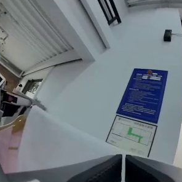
**Question:** How much farther from the viewer is the spot at (61, 72) than the spot at (179, 64)? Tell me briefly.
**Answer:** Something like 123 centimeters.

**Question:** please estimate depth for the spot at (121, 42)
Tell me briefly.
**Answer:** Somewhere near 122 centimeters.

**Question:** Estimate the distance between the camera and the spot at (88, 60). Tell me briefly.
**Answer:** Roughly 137 centimeters.

**Question:** Measure the spot at (61, 72) to the spot at (155, 82), straight line. Tell me briefly.
**Answer:** Roughly 157 centimeters.

**Question:** Tell me the distance from the camera to the spot at (178, 39). Tell me briefly.
**Answer:** Close to 69 centimeters.

**Question:** Give me the range from the camera to the spot at (155, 82). Tell me briefly.
**Answer:** Close to 58 centimeters.

**Question:** Could you work out the distance between the spot at (99, 133) and the spot at (178, 39)? Tell me briefly.
**Answer:** Roughly 126 centimeters in a straight line.

**Question:** what depth is the spot at (99, 133) at
Tell me briefly.
**Answer:** 63 centimeters from the camera.

